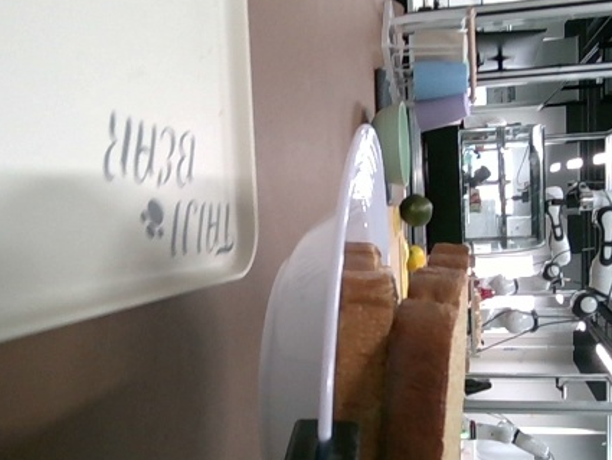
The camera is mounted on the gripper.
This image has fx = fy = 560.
Order the spot at x=285, y=322 and the spot at x=426, y=111 by distance to the camera: which is closest? Use a full sentence.

Weighing the spot at x=285, y=322 against the spot at x=426, y=111 for camera distance, the nearer is the spot at x=285, y=322.

Depth estimate for the spot at x=447, y=365, please. Measure in centimetres. Use a full sentence.

Along the camera's viewing axis, the spot at x=447, y=365 is 16.0 cm out.

What's the range from the camera to the spot at x=143, y=7 (centimetres)? Use a full sentence.

Relative to the camera, the spot at x=143, y=7 sits at a depth of 28.4 cm.

